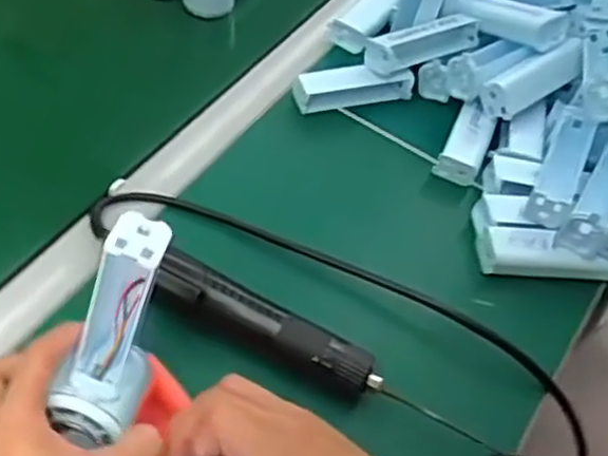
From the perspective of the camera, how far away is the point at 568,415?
545 millimetres

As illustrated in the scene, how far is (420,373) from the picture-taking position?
571 mm

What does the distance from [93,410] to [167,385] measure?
0.091 metres

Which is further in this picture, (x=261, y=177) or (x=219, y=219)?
(x=261, y=177)

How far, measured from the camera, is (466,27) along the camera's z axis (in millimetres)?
691

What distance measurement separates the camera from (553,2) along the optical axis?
68.8 centimetres

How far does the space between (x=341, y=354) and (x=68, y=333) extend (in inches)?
7.51

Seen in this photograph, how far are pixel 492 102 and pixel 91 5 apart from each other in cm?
58.8

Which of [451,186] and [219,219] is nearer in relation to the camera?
[219,219]

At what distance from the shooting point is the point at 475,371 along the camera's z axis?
1.847 ft

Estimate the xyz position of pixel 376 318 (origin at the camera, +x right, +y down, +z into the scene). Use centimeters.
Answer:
(5.1, 6.6, 57.1)

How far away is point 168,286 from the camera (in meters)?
0.493

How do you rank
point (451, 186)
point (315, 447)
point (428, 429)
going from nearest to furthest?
1. point (315, 447)
2. point (428, 429)
3. point (451, 186)

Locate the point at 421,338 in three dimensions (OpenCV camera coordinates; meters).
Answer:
(0.083, 0.079, 0.570)

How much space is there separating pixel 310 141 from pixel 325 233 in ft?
0.321

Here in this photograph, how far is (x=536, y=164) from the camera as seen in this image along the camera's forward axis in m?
0.631

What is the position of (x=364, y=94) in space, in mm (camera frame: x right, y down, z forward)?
(53, -124, 672)

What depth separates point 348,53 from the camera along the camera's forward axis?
0.730 metres

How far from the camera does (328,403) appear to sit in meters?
0.503

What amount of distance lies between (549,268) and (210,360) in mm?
264

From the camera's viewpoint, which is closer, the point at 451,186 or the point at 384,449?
the point at 384,449

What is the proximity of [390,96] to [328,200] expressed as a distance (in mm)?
113

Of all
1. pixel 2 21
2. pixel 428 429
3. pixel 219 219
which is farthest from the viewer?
pixel 2 21
